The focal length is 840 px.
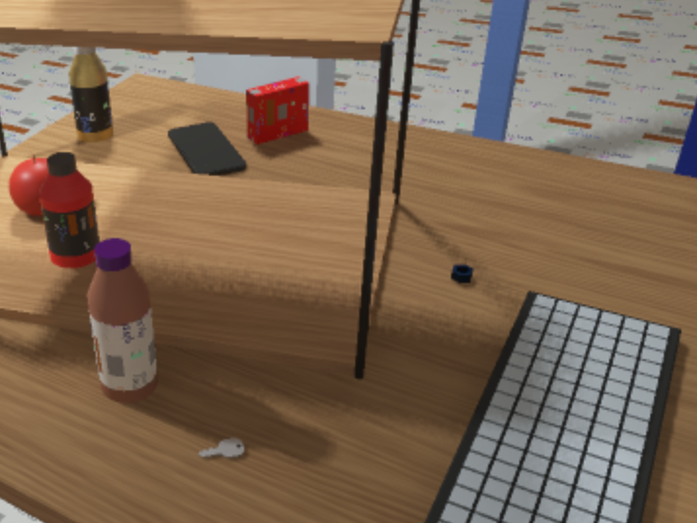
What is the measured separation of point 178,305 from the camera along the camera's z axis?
820mm

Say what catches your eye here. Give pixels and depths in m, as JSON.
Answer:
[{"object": "box", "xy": [278, 110], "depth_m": 1.139}, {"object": "bottle", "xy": [122, 324], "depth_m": 0.671}]

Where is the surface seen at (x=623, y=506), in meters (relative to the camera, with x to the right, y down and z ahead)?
(0.188, 0.174, 0.657)

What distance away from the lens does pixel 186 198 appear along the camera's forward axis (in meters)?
0.995

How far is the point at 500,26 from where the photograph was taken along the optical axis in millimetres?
2436

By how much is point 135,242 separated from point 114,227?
44 millimetres

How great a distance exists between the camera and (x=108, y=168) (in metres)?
1.048

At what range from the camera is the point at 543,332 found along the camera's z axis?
822mm

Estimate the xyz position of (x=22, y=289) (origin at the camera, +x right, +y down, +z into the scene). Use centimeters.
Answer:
(-33.7, 2.9, 82.4)

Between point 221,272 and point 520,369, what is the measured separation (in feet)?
0.991

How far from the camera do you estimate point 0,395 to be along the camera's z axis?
2.342 ft

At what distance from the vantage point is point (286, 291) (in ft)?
2.790

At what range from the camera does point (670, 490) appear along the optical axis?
69.7 cm
